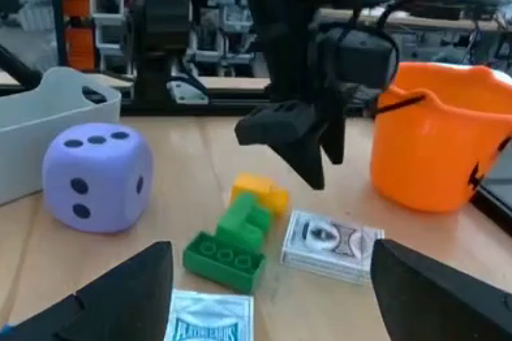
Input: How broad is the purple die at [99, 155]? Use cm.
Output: 9.8
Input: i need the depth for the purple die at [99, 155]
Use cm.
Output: 35.8
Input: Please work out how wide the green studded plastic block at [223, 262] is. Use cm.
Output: 3.5
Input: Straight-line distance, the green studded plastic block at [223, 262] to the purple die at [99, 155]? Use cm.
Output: 13.8
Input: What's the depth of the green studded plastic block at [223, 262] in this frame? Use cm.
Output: 34.8
